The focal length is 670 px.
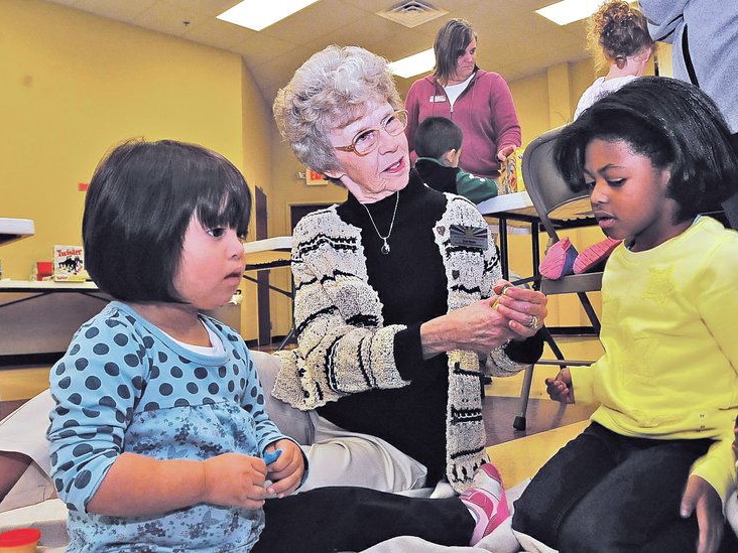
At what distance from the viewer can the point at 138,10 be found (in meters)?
6.20

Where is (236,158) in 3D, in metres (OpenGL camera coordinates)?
(-1.42, 1.26, -7.13)

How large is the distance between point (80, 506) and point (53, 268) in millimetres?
5832

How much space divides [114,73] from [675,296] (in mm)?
6604

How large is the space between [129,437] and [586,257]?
4.25ft

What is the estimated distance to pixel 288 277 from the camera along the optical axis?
8879 millimetres

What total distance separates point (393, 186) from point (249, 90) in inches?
267

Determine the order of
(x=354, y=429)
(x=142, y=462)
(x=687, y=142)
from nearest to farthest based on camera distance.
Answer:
(x=142, y=462) < (x=687, y=142) < (x=354, y=429)

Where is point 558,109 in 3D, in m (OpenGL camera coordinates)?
(2.26, 2.00, -7.93)

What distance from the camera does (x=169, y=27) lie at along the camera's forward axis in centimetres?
658

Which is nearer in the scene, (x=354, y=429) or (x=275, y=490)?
(x=275, y=490)

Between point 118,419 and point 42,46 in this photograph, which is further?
point 42,46

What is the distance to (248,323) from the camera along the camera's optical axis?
24.2ft

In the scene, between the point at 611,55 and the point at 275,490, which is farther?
the point at 611,55

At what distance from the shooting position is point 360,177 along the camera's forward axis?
1.37 m

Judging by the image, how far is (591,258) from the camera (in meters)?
1.71

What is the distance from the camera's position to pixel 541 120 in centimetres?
820

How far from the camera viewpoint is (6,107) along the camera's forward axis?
5.89 m

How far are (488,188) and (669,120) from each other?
1.36 metres

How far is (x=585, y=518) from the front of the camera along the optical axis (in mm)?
944

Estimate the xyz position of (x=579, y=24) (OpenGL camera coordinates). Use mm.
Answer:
(2144, 2570, -6763)

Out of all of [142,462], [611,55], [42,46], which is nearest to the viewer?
[142,462]

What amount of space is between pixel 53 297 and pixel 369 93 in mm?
5835
